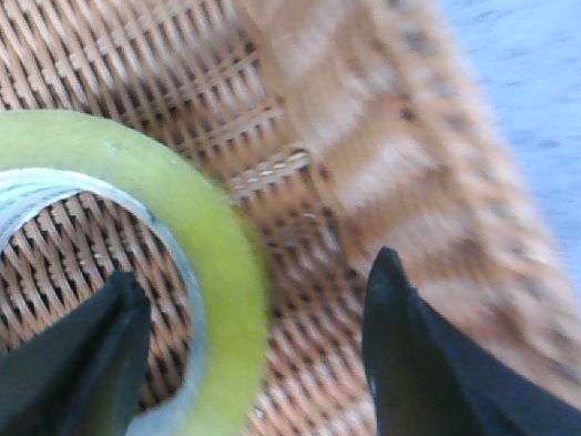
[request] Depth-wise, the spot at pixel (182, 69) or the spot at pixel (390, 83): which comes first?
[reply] the spot at pixel (390, 83)
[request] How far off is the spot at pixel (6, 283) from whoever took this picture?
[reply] approximately 18 cm
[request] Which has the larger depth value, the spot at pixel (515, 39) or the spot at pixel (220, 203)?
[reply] the spot at pixel (515, 39)
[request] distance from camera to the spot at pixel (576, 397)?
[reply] approximately 13 cm
